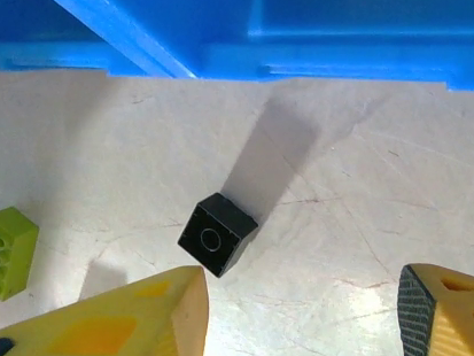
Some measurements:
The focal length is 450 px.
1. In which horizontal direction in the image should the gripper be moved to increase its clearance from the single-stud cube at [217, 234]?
right
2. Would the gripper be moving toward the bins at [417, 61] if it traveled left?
no
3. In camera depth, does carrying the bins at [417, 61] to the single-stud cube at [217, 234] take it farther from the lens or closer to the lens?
farther
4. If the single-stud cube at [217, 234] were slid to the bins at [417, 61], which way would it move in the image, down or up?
up
